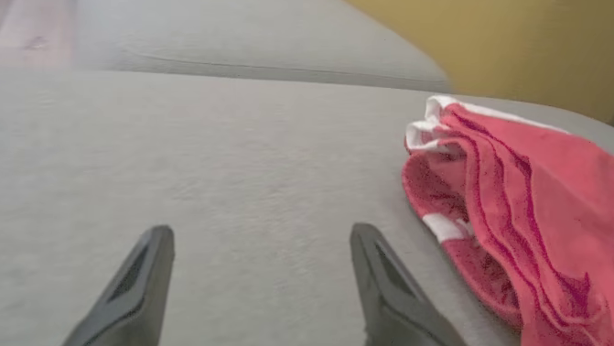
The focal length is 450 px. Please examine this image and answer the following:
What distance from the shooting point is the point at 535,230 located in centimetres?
21.7

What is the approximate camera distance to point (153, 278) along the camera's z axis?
0.09m

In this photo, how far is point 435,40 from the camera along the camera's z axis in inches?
34.55

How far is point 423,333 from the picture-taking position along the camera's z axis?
78mm

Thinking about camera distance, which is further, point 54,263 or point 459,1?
point 459,1

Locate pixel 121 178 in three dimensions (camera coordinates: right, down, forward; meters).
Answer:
(-0.094, 0.002, 0.221)

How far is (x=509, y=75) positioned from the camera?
76.1 cm

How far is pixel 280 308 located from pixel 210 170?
3.82 inches

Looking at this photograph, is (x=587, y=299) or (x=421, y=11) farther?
(x=421, y=11)

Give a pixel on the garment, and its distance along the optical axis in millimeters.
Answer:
(552,255), 209 millimeters

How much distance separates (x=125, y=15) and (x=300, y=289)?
21.73 inches

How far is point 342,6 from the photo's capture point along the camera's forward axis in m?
0.89

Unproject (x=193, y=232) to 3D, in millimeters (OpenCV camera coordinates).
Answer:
(-52, 28, 201)

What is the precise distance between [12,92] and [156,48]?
0.29 m

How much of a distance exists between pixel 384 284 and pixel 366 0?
107.0cm

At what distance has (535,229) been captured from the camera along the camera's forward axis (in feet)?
0.71

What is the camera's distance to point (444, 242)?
233 millimetres

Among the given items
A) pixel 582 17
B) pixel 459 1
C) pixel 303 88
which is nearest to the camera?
pixel 303 88
